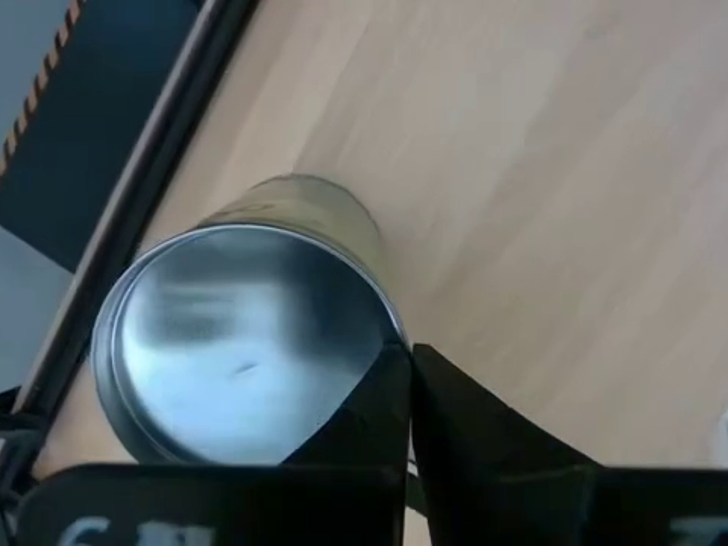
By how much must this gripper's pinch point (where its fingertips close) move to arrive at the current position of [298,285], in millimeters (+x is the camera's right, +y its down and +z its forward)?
(-26, -17, 19)

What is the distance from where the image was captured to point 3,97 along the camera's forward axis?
1.33 meters

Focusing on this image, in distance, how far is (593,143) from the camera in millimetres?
191

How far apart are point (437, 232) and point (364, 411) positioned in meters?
0.14

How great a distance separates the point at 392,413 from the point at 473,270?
13.5cm

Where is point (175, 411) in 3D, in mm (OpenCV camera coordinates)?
(-52, 38, 133)

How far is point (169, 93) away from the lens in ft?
1.16

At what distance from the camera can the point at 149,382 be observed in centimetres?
13.2

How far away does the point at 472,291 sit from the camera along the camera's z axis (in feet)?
0.66

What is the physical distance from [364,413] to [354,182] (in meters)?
0.14

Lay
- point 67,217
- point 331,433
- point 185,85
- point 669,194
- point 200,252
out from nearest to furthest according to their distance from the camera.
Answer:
point 331,433 < point 200,252 < point 669,194 < point 185,85 < point 67,217

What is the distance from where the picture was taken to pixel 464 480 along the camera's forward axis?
65 millimetres

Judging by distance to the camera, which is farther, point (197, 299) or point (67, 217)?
point (67, 217)

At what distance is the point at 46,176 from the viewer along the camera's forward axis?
4.246 ft

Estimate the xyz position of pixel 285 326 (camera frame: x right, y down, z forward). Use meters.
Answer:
(-0.021, 0.014, 0.131)

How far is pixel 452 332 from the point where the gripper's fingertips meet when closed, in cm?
9.6

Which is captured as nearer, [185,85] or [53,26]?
[185,85]

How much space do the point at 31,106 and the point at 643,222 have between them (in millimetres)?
1545

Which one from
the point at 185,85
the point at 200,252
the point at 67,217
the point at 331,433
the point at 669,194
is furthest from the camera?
the point at 67,217

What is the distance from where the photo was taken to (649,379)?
0.19m

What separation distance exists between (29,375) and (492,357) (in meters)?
0.37

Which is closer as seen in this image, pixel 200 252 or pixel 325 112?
pixel 200 252

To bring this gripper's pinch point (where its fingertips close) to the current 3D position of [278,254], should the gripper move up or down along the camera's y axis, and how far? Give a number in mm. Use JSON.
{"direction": "up", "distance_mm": 25}

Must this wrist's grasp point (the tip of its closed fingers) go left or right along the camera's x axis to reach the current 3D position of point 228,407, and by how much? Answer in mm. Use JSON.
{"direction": "left", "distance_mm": 46}

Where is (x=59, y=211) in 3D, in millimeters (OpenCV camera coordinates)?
(-811, -163, 1291)

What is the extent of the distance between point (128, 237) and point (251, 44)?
0.17m

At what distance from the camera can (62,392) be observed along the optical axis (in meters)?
0.38
